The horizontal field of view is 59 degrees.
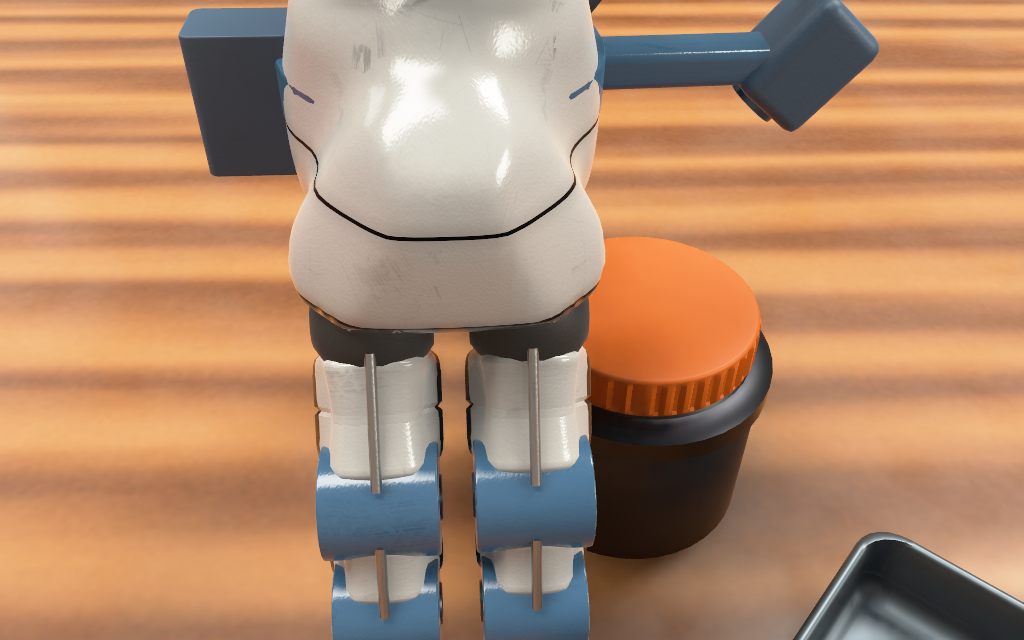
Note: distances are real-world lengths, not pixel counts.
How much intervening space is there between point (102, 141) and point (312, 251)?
32.2cm

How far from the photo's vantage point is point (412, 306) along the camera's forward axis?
0.15 m

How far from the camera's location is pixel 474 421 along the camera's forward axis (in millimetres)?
182

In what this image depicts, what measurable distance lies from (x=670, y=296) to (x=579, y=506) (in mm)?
83

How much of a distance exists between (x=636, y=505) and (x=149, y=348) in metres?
0.18

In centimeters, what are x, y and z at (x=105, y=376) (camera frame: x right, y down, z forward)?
(-13.9, 1.9, 30.7)

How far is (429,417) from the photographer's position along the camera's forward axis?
0.18 m

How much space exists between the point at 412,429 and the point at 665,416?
0.08m

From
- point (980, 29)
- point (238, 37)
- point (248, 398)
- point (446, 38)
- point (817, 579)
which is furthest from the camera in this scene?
point (980, 29)

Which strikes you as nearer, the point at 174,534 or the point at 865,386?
the point at 174,534

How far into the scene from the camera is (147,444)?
0.28 meters

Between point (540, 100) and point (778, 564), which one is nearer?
point (540, 100)

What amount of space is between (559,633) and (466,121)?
0.342 feet

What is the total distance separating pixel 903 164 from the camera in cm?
42.1

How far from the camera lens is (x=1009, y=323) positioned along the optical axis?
33.4cm

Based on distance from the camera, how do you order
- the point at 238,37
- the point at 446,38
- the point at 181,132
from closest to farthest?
the point at 446,38 < the point at 238,37 < the point at 181,132

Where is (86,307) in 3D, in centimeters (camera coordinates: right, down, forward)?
(-15.9, -0.5, 33.5)

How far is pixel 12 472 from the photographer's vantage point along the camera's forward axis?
0.902 ft

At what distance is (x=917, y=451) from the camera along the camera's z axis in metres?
0.29

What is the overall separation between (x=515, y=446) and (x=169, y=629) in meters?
0.12

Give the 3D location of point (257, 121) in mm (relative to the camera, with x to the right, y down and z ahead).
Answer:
(-51, -40, 181)

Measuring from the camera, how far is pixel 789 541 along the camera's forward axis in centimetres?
25.9

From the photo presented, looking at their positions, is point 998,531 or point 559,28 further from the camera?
point 998,531
